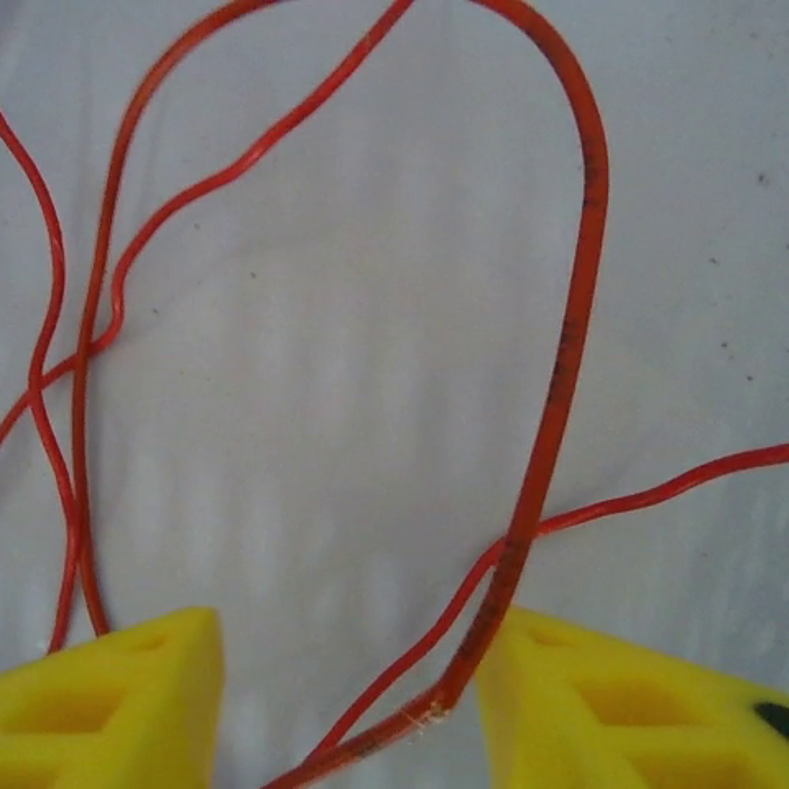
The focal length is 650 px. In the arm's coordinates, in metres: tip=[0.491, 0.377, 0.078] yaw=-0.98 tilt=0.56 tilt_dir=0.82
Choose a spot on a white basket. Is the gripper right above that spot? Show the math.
White basket: at (318, 390)
Going straight down, the gripper lands at: (379, 572)
Offset right in the image ≈ -0.013 m
Offset up in the image ≈ 0.041 m
Image right, in the arm's axes = (cos(yaw), sin(yaw)) = (cos(-0.98), sin(-0.98)) = (0.557, -0.830)
Image up, in the arm's axes = (-sin(yaw), cos(yaw)) = (0.830, 0.557)
Move = offset right · image right + offset up · image up = -0.013 · (0.557, -0.830) + 0.041 · (0.830, 0.557) = (0.027, 0.034) m
Target = tip + move = (0.491, 0.377) + (0.027, 0.034) = (0.518, 0.411) m
Distance to move = √(0.027² + 0.034²) = 0.043 m
Lined up (within 0.02 m)? 0.043 ≥ 0.02, so no
